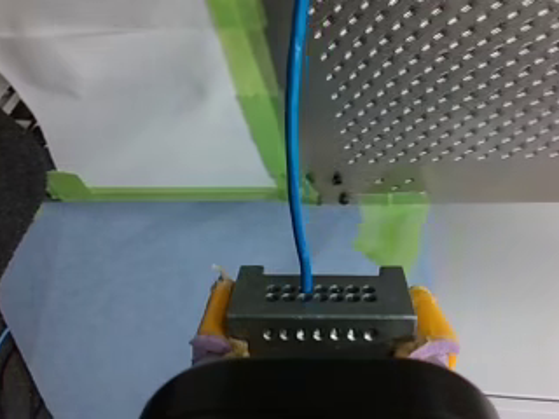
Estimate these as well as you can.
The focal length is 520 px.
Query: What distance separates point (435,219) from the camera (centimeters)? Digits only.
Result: 63.3
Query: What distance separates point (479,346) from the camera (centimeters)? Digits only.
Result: 78.6
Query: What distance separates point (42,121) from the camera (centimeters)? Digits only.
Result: 60.2
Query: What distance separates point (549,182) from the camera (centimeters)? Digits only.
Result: 47.3
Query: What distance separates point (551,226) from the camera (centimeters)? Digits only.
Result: 59.7
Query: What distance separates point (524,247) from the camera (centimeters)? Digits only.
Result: 62.6
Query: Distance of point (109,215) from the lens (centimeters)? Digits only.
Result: 73.7
